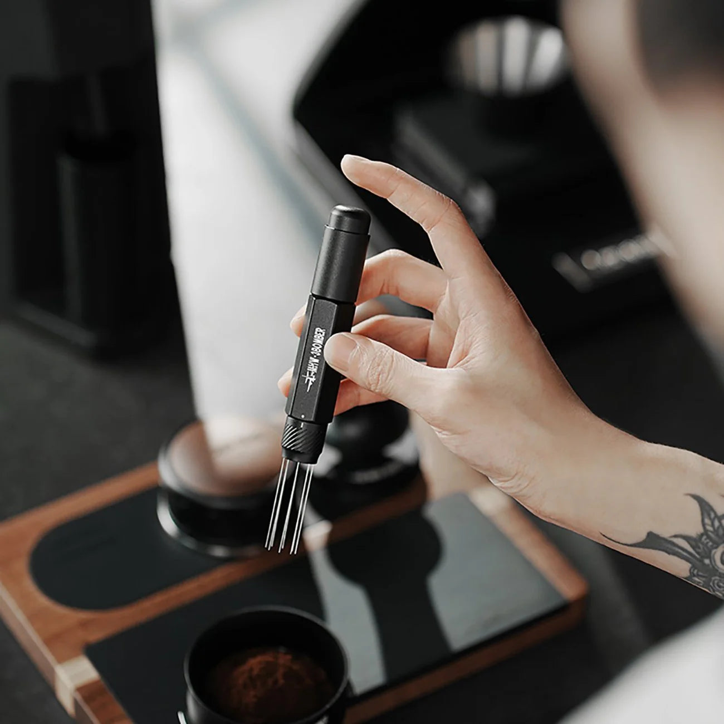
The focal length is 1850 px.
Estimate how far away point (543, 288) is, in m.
1.012
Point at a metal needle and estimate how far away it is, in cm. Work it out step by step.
Position in the image: (302, 509)
Edge pixels: (292, 554), (311, 465)
Size in pixels = √((311 − 292)² + (554 − 465)²) = 91 px
Actual size ≈ 3.7 cm
Depth = focal length × actual size / size in pixels = 1850 × 3.7 / 91 = 75.2 cm
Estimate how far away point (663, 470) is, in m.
0.714
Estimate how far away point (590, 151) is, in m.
1.082
